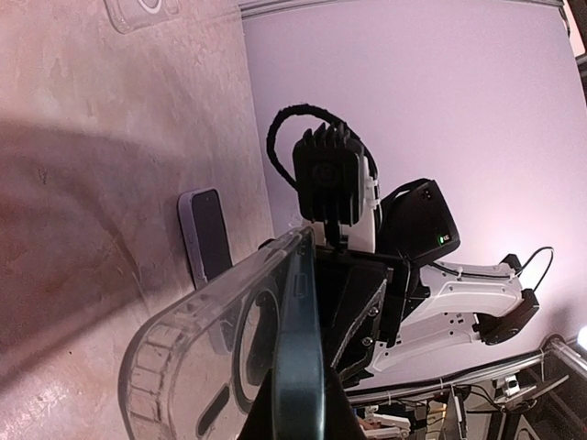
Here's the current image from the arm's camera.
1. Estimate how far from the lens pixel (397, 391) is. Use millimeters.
742
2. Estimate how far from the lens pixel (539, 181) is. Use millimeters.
658
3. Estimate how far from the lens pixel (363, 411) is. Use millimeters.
1206
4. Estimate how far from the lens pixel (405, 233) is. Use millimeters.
260
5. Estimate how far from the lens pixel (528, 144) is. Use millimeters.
653
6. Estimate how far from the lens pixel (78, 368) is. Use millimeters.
114
